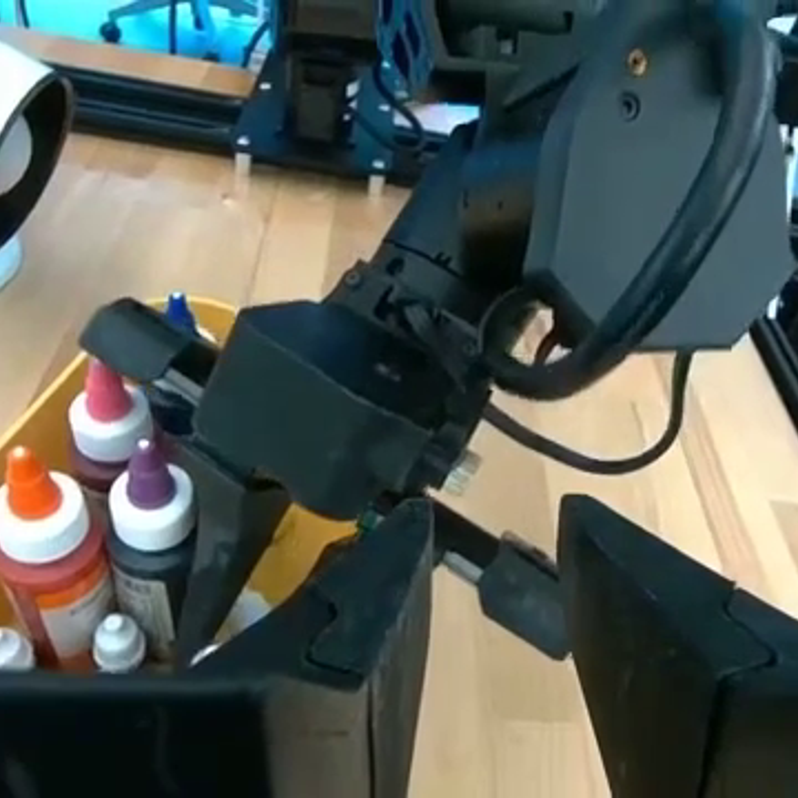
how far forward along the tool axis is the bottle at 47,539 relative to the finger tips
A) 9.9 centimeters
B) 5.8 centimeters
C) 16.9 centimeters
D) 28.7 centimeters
A
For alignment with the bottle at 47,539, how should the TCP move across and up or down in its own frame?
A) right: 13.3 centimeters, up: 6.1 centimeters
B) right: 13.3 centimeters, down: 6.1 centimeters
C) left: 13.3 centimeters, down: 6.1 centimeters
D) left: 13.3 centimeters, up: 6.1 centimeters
C
